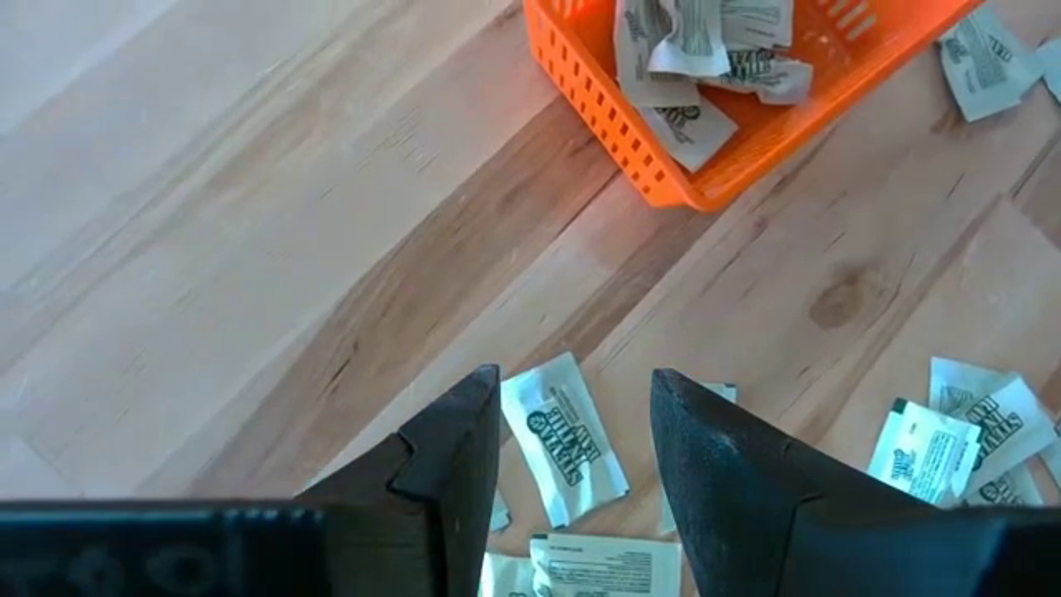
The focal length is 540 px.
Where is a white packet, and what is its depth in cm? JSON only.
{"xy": [547, 403], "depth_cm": 21.7}
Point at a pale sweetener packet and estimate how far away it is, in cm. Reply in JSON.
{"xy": [925, 450], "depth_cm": 22.9}
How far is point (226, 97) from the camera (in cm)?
21.7
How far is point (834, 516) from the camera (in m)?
0.05
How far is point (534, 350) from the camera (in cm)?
22.2
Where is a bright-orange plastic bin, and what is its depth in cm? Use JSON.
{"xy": [856, 35], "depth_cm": 24.1}
